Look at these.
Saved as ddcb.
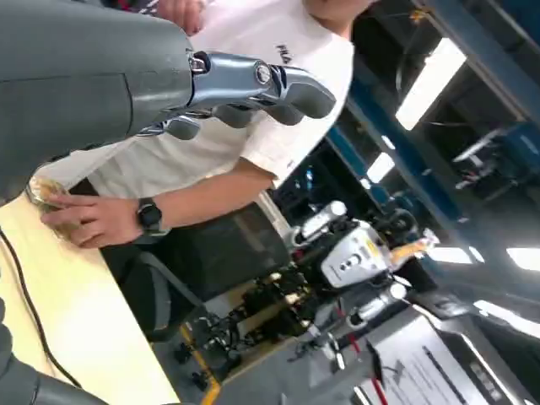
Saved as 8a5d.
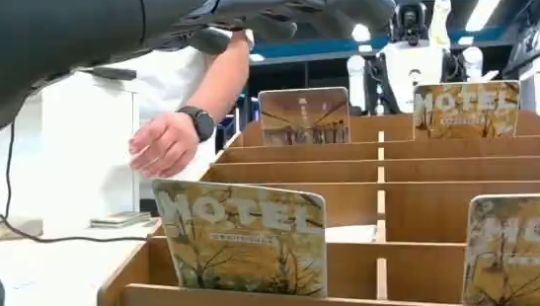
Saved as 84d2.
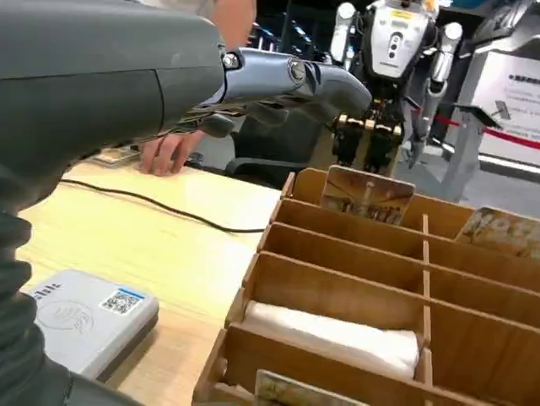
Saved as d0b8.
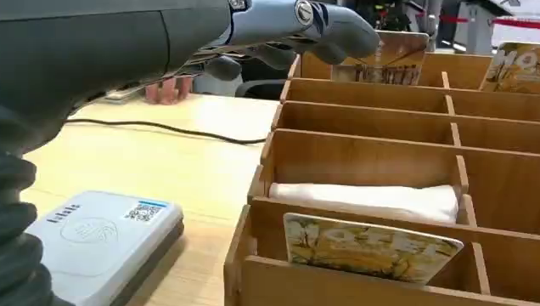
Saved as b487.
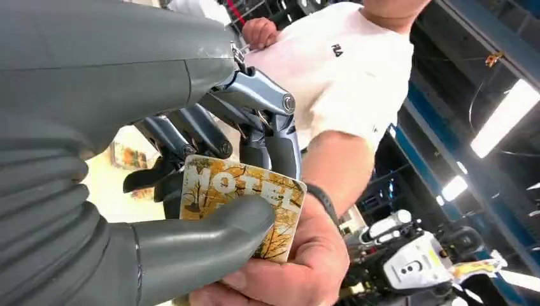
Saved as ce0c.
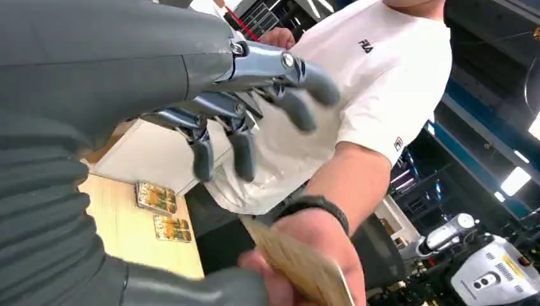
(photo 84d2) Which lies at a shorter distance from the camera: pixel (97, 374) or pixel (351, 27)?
Pixel (97, 374).
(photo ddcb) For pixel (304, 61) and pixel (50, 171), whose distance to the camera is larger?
Pixel (304, 61).
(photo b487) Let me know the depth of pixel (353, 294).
Approximately 1803mm.
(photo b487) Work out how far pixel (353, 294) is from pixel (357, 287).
Approximately 55mm.
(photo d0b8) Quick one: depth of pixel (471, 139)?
Approximately 190mm.
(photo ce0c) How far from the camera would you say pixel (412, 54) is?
Approximately 494mm.
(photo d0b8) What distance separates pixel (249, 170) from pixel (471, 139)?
Approximately 242mm.
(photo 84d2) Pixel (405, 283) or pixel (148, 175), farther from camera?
Pixel (148, 175).
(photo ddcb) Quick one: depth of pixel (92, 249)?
Approximately 662mm.
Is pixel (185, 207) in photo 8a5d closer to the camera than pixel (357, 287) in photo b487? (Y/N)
Y.
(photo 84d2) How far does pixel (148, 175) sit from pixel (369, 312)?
Approximately 506mm.
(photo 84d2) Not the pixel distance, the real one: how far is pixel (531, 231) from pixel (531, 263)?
Approximately 25mm.
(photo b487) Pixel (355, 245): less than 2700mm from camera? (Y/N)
Y.
